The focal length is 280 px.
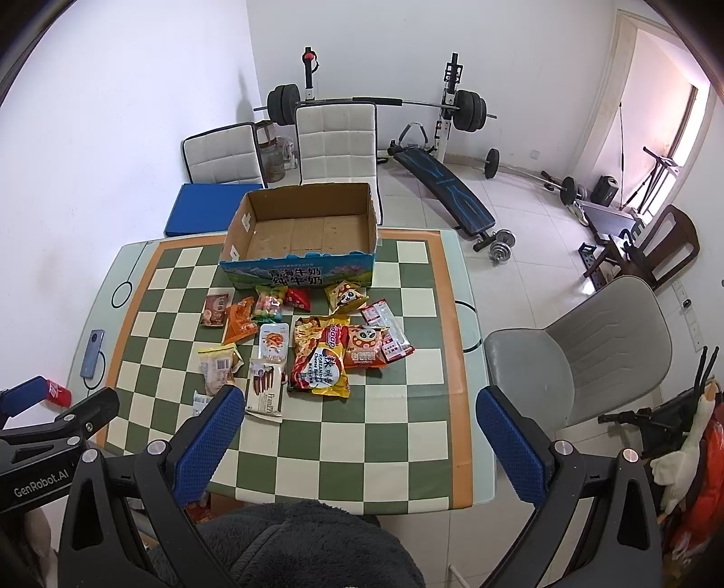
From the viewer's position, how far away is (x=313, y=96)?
1456mm

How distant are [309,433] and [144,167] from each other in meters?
1.14

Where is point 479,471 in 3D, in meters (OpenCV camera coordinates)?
(0.212, 0.291, 0.398)

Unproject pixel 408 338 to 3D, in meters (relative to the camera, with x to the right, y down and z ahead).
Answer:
(0.095, 0.062, 0.541)

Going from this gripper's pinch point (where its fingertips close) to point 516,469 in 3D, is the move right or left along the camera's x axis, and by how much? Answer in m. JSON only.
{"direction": "right", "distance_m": 0.054}

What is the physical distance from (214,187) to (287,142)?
3.487ft

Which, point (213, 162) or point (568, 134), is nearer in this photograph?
point (213, 162)

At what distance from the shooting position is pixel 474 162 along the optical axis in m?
2.11

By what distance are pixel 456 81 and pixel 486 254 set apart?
46.83 inches

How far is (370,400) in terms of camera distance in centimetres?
47.9

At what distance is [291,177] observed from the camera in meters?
1.98

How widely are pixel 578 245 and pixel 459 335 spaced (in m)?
2.02

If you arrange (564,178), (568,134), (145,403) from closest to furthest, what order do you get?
(145,403), (568,134), (564,178)

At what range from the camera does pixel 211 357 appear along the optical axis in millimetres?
458

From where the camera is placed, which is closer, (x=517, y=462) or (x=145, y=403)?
(x=517, y=462)

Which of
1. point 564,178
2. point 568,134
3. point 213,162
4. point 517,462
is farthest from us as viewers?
point 564,178

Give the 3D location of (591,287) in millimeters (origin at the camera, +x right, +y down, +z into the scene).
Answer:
(1659, -139, 1487)

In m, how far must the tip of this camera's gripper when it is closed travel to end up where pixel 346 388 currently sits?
0.36

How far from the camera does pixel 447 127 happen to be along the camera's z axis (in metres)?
1.62

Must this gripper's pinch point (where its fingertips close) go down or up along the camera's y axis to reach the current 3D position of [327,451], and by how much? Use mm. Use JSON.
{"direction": "down", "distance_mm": 210}

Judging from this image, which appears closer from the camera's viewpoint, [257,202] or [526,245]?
[257,202]

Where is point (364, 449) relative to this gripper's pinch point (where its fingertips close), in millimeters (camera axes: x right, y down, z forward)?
(6, 206, 302)

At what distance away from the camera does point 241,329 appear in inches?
20.88

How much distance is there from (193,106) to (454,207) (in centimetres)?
162.7

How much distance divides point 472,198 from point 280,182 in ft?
4.66

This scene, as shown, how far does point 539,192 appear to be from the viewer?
6.709ft

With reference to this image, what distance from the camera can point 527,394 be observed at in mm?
728
